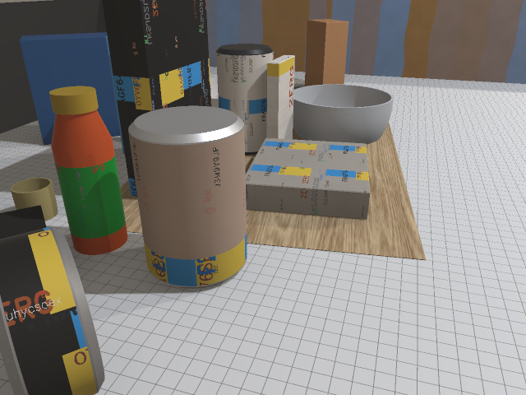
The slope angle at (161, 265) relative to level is 90 deg.
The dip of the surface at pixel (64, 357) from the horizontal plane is 79 deg.
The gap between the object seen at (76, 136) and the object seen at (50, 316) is 7.7 cm.
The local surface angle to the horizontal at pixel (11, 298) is 39 deg.
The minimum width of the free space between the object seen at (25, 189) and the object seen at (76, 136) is 4.7 cm.
